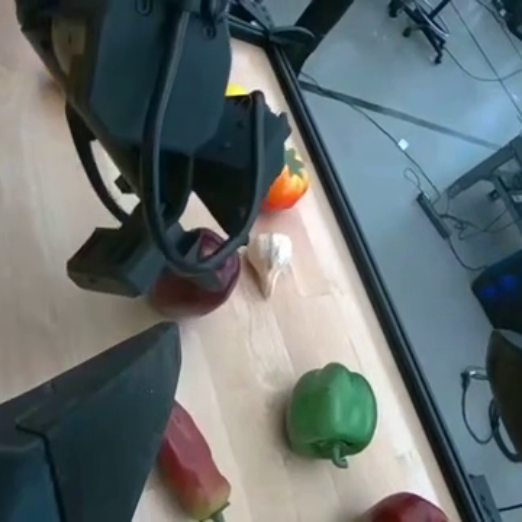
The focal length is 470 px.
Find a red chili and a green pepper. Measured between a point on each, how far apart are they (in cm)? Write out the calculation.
Red chili: pixel (197, 483), depth: about 33.7 cm
Green pepper: pixel (332, 400), depth: about 40.7 cm
Difference in the image plane: about 11.0 cm
Depth difference = 40.7 - 33.7 = 7.0 cm
Total distance = sqrt(difference in the image plane^2 + depth difference^2) = sqrt(11.0^2 + 7.0^2) = 13.0 cm
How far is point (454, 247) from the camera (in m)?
2.676
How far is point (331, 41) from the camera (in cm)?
305.8
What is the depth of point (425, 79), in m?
3.744
